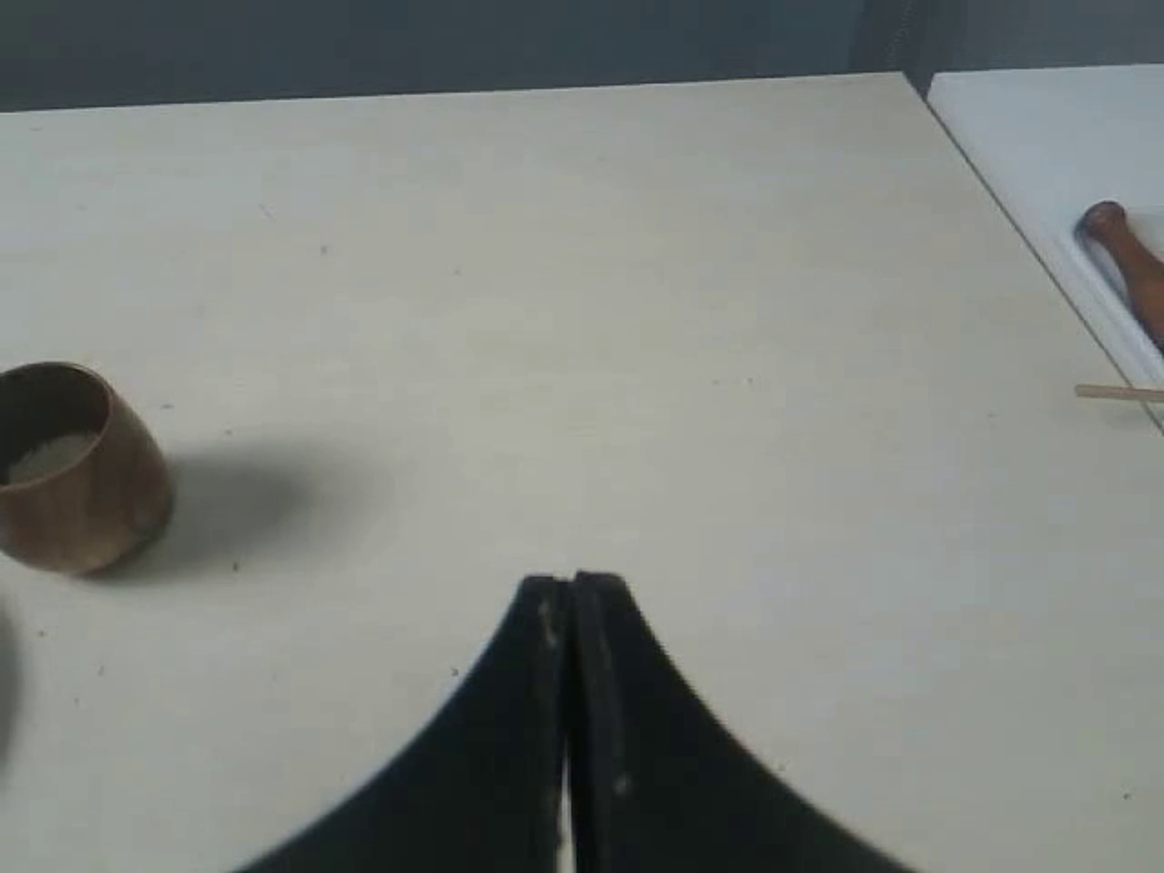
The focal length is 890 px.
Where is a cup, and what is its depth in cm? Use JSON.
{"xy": [75, 471], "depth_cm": 35.2}
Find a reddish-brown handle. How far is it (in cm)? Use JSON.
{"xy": [1126, 259], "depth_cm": 53.2}
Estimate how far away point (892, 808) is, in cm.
34.8
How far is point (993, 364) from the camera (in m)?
0.508
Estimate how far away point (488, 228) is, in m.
0.578
